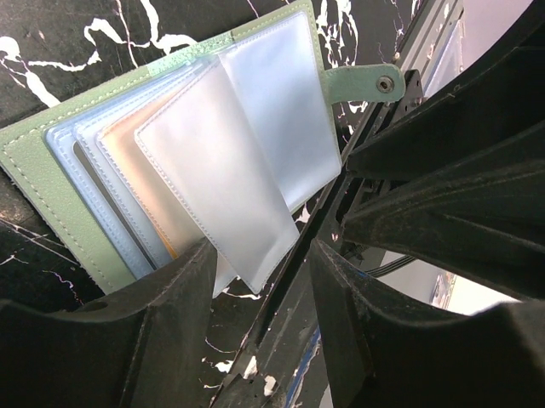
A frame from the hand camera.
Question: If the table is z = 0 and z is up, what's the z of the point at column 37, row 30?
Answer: 0.0 in

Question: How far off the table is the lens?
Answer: 4.9 in

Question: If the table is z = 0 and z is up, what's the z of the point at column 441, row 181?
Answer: 3.8 in

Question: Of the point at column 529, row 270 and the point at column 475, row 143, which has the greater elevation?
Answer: the point at column 529, row 270

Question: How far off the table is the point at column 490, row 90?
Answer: 4.0 in

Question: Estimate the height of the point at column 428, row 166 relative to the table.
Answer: 3.1 in

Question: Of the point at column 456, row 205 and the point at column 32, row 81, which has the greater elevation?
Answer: the point at column 456, row 205

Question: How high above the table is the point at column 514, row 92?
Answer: 4.3 in

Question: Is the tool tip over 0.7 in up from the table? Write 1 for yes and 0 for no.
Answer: 1

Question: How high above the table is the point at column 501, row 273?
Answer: 4.6 in

